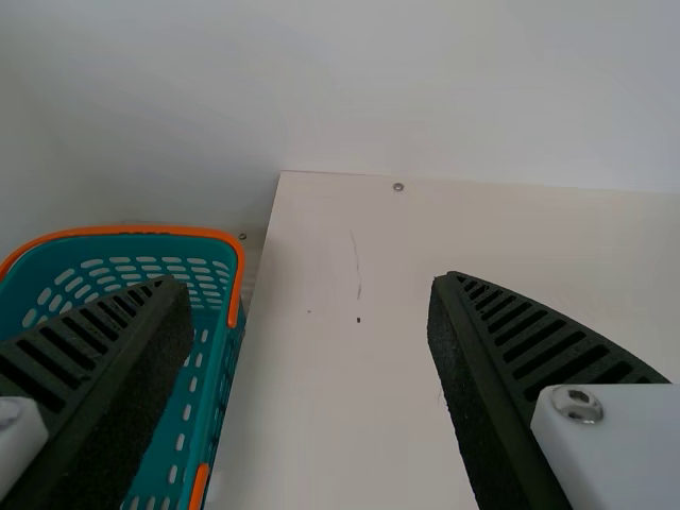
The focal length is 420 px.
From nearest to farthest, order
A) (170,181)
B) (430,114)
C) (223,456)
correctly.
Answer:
(223,456) < (430,114) < (170,181)

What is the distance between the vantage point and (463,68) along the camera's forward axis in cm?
51.3

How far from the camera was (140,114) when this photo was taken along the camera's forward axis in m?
0.606

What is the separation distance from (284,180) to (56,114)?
0.350 meters

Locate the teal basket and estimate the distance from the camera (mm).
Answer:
[139, 230], 573 mm

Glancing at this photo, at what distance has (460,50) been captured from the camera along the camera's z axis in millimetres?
496

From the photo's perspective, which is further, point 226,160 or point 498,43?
point 226,160

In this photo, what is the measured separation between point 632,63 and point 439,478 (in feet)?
1.722

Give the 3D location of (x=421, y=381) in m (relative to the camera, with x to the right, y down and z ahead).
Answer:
(0.094, 0.154, 0.479)

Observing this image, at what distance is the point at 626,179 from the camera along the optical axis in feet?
2.040

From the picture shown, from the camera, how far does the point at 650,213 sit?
0.611 metres

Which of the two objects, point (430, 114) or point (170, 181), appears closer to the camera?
point (430, 114)

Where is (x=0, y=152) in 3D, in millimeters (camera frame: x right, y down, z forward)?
(-467, -132, 564)

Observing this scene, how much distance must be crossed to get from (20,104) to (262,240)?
408 mm

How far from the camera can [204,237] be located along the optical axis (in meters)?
0.564

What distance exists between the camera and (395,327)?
1.698 ft

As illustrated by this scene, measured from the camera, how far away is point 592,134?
1.867 ft

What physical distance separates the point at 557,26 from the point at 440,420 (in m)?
0.462
